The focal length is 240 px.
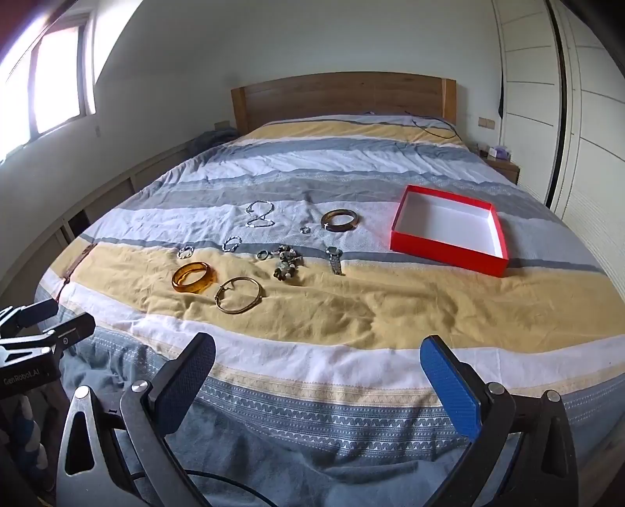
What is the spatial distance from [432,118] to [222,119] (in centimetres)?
179.0

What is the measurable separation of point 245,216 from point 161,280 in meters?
0.240

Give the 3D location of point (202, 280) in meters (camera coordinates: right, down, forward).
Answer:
(-0.182, 0.024, 0.349)

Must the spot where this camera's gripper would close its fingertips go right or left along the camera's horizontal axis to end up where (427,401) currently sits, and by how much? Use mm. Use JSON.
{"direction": "right", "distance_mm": 101}

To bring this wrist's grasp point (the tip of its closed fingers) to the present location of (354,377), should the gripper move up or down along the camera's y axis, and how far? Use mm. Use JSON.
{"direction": "down", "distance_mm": 72}

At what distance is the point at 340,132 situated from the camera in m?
1.321

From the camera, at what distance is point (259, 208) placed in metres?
0.549

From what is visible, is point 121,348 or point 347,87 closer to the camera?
point 121,348

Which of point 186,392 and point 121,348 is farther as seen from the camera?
point 121,348

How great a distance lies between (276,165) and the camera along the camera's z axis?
859 mm

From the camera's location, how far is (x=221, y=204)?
605 mm

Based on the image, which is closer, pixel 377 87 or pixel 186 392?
pixel 186 392

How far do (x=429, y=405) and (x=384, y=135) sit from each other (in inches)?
57.50

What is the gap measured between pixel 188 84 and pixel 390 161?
6.810 ft

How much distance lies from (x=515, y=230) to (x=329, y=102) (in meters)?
1.708

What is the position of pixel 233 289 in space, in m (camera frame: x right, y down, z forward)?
(-0.123, 0.035, 0.337)

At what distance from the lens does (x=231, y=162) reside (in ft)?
3.323

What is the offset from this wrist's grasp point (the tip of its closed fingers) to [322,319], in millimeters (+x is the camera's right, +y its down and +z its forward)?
(5, 29, 159)

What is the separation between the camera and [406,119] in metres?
1.347

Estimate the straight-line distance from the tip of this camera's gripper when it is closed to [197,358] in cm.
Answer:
6.8

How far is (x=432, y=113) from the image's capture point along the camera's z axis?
143.9 centimetres

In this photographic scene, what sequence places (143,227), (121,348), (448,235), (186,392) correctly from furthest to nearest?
(143,227) → (448,235) → (121,348) → (186,392)

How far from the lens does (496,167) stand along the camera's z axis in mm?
1302

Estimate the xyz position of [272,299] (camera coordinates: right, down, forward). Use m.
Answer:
(-0.061, 0.045, 0.315)

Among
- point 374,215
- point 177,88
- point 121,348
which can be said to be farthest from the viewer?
point 177,88

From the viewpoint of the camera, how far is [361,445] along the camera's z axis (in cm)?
16.9

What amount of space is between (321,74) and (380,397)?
2.025 m
